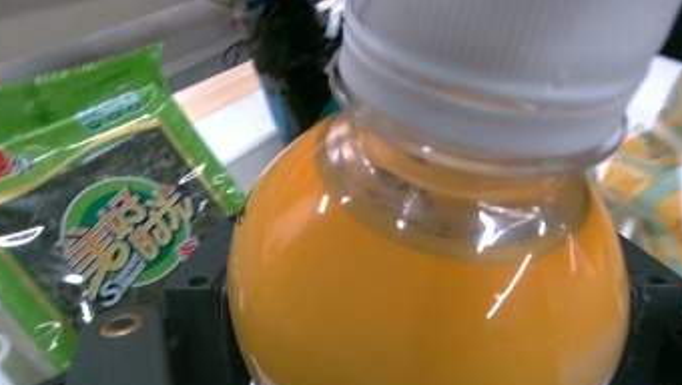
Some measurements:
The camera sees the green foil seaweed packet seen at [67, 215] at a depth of 19 centimetres.
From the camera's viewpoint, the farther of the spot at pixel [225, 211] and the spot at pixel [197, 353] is the spot at pixel [225, 211].
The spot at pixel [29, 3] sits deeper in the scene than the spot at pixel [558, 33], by 116 centimetres.
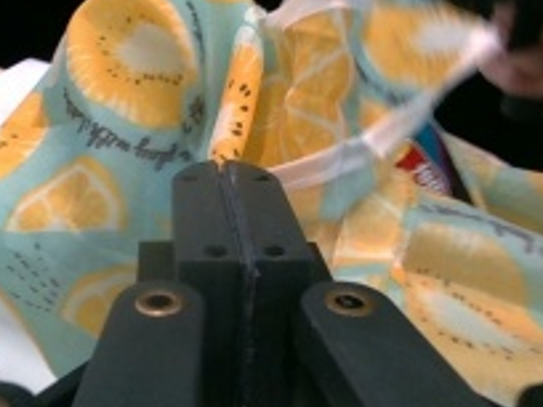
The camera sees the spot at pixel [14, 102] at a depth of 50 centimetres.
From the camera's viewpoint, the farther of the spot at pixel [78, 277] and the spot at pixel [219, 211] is the spot at pixel [78, 277].
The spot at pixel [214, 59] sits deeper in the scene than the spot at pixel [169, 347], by 7 centimetres.
